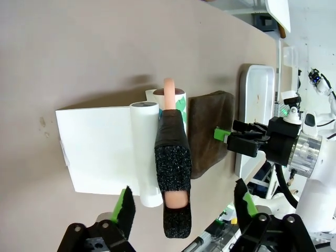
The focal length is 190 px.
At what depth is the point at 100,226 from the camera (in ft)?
0.284

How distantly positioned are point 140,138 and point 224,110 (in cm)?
28.8

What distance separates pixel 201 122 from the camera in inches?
14.28

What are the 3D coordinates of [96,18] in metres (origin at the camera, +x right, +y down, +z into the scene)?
(-0.085, -0.130, 0.187)

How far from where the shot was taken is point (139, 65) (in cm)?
24.6

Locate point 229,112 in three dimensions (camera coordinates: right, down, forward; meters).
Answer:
(0.142, -0.038, 0.428)

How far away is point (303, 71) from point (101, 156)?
3.558 meters

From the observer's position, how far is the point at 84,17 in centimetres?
17.6

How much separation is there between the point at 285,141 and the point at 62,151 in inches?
14.08

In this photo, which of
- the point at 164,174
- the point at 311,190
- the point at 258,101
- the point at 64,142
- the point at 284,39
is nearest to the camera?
the point at 164,174

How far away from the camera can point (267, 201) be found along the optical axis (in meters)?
0.775

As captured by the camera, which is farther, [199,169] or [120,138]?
[199,169]

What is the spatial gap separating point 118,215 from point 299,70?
2723 mm

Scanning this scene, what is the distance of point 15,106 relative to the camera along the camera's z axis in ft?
0.478

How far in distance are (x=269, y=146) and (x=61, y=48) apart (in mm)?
371

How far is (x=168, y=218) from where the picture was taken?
0.404 feet

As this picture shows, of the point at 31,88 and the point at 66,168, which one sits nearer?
the point at 31,88

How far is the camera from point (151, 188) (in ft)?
0.608

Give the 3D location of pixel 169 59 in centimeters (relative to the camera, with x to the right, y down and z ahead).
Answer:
(0.3, -10.9, 28.4)

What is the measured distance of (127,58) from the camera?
23.1 centimetres

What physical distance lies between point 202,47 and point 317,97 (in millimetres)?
3302

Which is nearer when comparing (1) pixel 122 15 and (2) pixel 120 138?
(2) pixel 120 138

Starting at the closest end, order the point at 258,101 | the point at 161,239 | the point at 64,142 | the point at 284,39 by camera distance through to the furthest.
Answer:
the point at 64,142 < the point at 161,239 < the point at 258,101 < the point at 284,39
